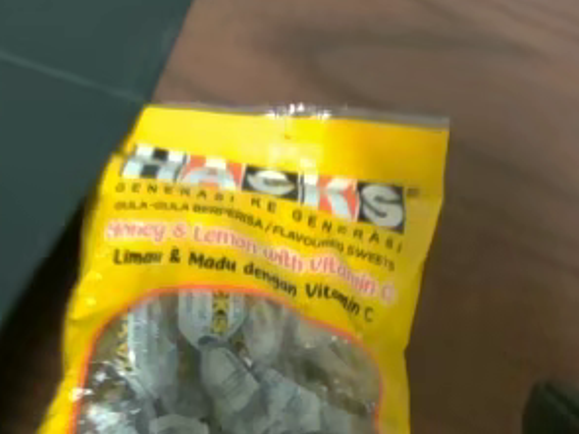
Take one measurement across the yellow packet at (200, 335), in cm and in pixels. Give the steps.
True size: about 9.5 cm
Endpoints: (64, 323), (402, 355)
Size in the image = sqrt((402 - 64)^2 + (355 - 323)^2) = 340 px
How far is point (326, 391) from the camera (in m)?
0.164
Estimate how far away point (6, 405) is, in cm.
18.0
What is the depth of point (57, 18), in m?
0.238
